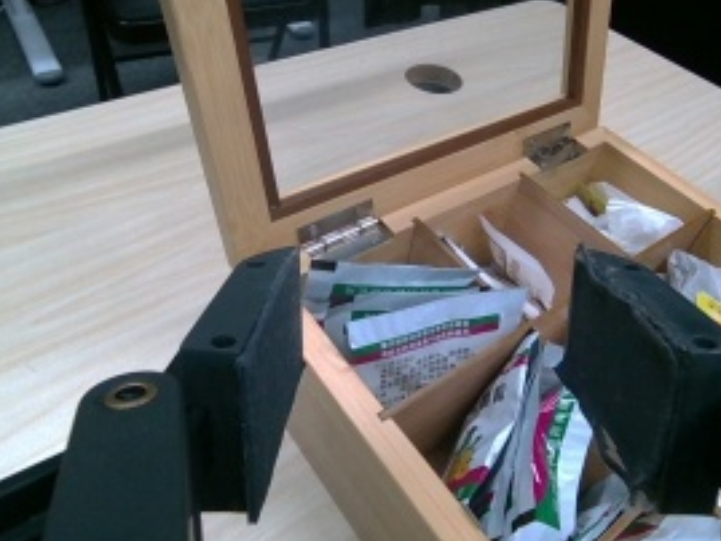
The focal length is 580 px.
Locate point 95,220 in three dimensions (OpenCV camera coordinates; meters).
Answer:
(-0.155, -0.029, 0.347)

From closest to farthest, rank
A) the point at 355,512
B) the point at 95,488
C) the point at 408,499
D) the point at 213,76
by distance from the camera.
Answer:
the point at 95,488, the point at 408,499, the point at 213,76, the point at 355,512

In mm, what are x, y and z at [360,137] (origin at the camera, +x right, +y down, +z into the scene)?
(0, -57, 250)

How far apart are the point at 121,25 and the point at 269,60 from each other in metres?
0.927

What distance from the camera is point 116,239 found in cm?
33.9

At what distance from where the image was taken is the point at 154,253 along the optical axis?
0.335 m

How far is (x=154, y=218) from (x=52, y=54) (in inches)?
57.77

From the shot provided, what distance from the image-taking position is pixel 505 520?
17.5cm

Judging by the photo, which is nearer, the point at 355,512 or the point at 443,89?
the point at 355,512

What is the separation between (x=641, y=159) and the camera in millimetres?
310

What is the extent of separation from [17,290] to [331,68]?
20.4cm

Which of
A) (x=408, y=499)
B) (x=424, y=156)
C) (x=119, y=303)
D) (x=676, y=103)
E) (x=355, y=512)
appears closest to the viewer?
(x=408, y=499)

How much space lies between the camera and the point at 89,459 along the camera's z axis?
6.1 centimetres

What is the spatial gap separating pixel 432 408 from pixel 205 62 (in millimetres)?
143

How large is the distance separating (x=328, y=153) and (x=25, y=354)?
175 millimetres

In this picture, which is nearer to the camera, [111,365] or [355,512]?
[355,512]

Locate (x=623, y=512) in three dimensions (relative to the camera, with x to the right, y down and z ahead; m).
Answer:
(0.082, 0.076, 0.178)

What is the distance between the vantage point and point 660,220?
0.907 ft

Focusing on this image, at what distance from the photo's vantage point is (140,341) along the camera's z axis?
29.4 centimetres

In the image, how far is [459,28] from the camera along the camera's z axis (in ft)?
0.863

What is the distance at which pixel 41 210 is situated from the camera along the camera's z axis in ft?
1.150

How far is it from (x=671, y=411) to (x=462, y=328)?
145mm

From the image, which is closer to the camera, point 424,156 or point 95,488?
point 95,488
